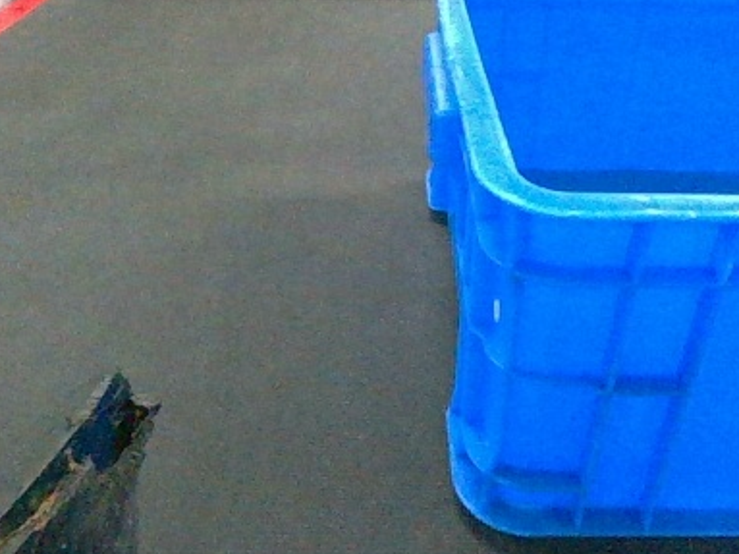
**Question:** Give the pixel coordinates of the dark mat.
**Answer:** [188, 228]

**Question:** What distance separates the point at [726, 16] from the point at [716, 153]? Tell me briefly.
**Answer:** Close to 10.4 cm.

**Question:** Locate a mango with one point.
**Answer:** I can't find the mango in this picture.

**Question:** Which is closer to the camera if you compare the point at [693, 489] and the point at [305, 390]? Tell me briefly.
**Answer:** It looks like the point at [693, 489] is nearer.

